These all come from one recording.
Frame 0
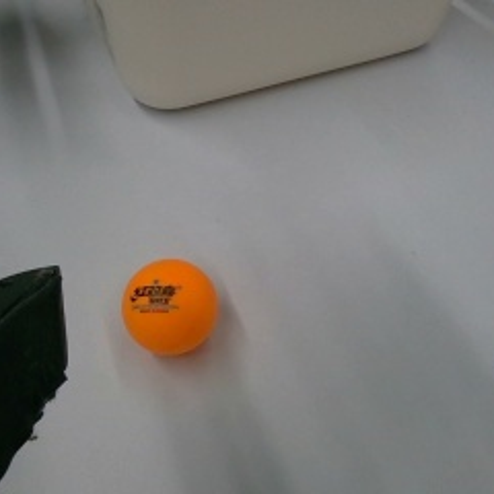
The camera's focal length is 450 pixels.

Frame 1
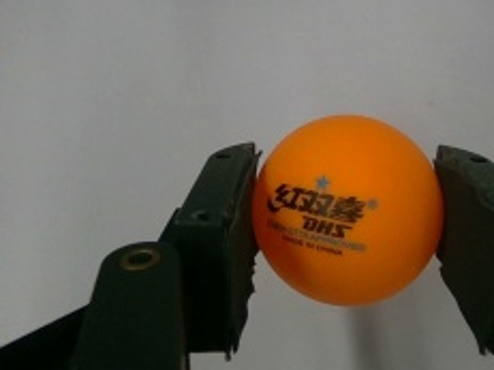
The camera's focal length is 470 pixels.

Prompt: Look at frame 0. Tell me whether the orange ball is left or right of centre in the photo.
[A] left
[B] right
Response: [A] left

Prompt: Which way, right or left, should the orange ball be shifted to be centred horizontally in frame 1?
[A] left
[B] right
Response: [A] left

